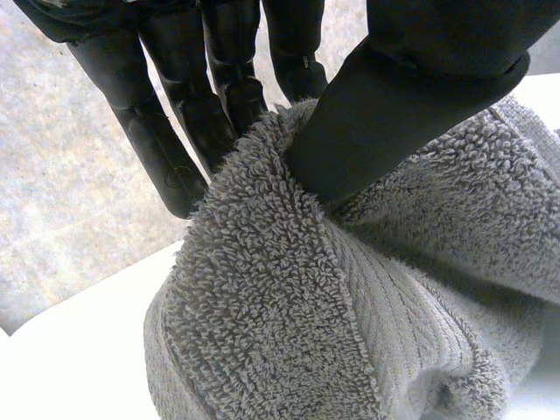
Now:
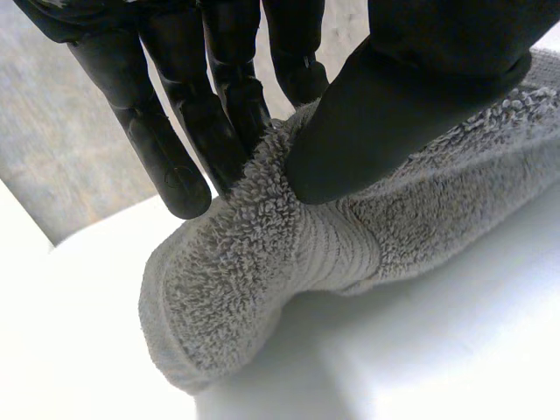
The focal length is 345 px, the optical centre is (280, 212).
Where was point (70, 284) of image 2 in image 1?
[23, 389]
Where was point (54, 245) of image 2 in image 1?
[8, 334]
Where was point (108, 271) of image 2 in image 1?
[66, 370]
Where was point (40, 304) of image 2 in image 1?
out of view
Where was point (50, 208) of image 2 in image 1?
[4, 295]
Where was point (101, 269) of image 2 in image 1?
[60, 366]
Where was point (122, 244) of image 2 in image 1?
[83, 334]
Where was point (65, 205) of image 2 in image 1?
[21, 290]
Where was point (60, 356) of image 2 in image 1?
out of view
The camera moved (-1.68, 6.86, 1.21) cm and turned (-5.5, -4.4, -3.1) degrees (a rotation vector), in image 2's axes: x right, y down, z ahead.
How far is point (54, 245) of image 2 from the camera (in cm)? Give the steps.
Same point in image 1: (8, 334)
Lens distortion: small
Corrected for the turn = (8, 334) rotated by (5.5, 4.4, 3.1) degrees = (50, 280)
Disparity in y = 280 - 245 = 35 px
Pixels from centre = 280 - 212 = 68 px
Depth = (focal length × move down - pixels from centre × move ahead) / disparity = (345 × 6.86 - 68 × 1.21) / 35 = (2366.7 - 82.28) / 35 = 2284.42 / 35 = 65.3 cm
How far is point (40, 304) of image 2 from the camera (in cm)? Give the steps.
Same point in image 1: out of view, so can't triangulate
Depth by eye ≈ 46.1 cm
